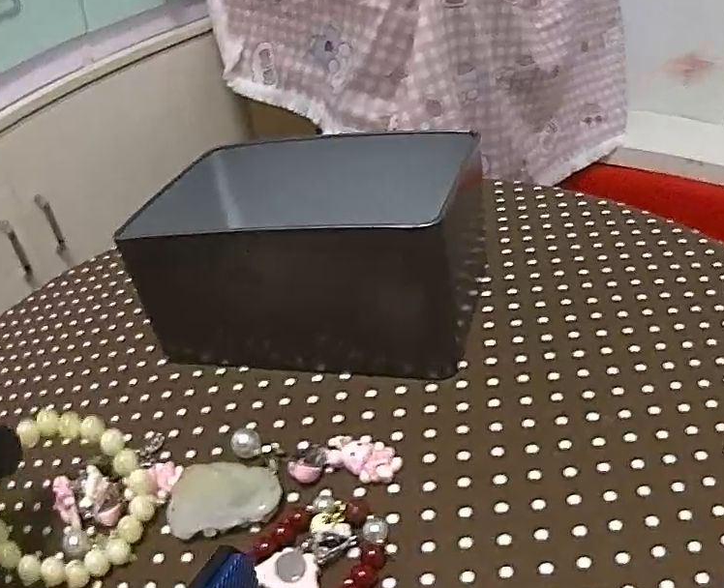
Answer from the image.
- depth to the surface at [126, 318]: 319 mm.
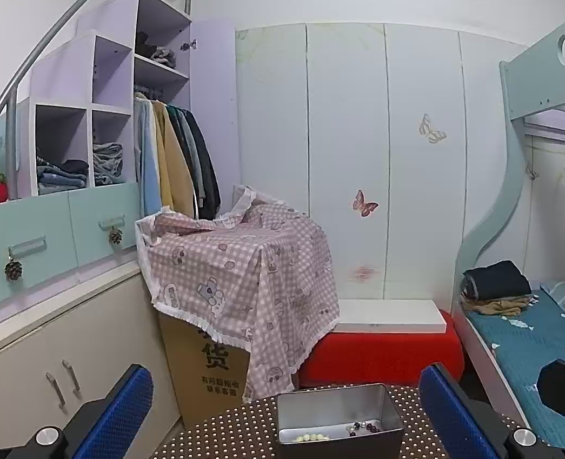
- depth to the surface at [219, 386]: 1126 mm.
